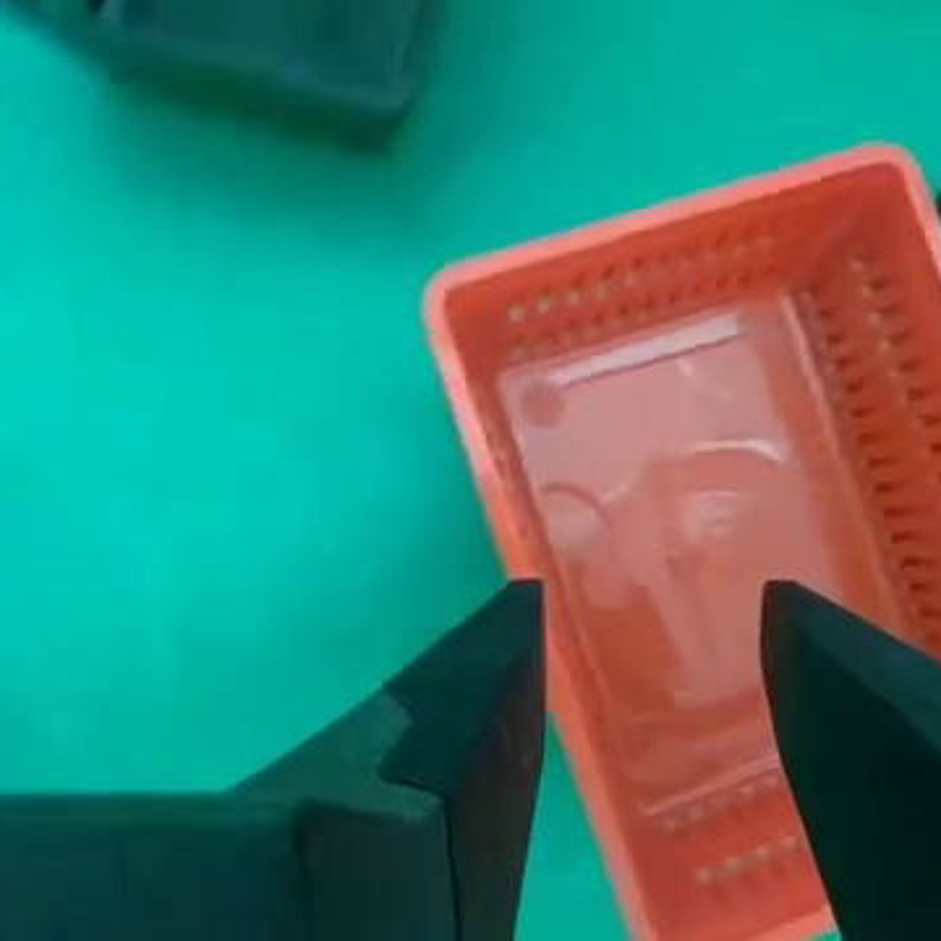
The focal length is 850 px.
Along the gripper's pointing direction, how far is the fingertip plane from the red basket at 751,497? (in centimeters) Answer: Around 12.2 centimetres
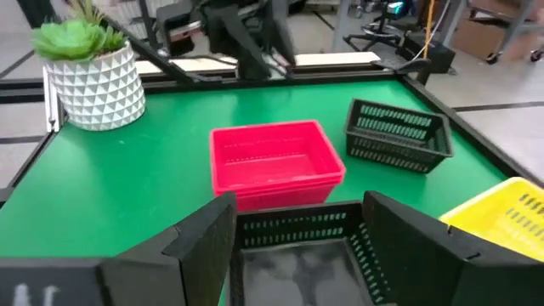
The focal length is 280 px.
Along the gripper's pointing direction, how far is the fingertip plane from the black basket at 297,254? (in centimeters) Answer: Around 15.3 centimetres
